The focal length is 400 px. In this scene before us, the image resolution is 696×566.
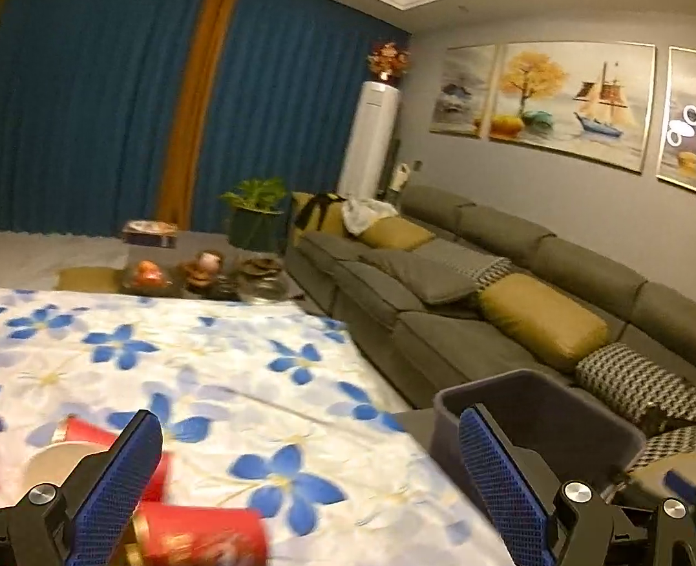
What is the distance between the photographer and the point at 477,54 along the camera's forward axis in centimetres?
262.9

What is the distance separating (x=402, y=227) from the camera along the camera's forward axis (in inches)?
103.57

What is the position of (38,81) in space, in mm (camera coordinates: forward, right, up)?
(2040, -2329, 1639)

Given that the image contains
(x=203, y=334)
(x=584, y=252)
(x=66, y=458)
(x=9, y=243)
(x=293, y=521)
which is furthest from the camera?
(x=9, y=243)

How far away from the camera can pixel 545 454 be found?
1.624ft

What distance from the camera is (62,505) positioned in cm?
5.7

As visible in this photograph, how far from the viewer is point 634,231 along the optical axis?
5.383 feet

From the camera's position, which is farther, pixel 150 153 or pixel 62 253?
pixel 150 153

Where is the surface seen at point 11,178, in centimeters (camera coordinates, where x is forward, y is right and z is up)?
(218.7, -261.5, 89.6)

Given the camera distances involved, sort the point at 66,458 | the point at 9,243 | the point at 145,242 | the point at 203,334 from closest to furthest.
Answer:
the point at 66,458, the point at 203,334, the point at 145,242, the point at 9,243

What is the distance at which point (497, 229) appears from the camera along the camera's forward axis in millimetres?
2228

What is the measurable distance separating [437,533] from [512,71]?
289.9cm

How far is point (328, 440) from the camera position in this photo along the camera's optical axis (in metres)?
0.39

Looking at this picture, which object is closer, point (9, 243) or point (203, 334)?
point (203, 334)

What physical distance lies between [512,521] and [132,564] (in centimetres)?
19.4

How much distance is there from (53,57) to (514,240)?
3.54 meters

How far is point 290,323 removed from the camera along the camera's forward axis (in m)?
0.63

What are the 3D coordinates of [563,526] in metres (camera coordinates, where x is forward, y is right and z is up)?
(0.064, 0.048, -0.051)

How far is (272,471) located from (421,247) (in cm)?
218.6

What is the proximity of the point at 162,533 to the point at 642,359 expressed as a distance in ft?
5.50

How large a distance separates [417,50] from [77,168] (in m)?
3.19

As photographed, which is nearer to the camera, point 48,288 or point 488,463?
point 488,463

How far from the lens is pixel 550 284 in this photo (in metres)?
1.90
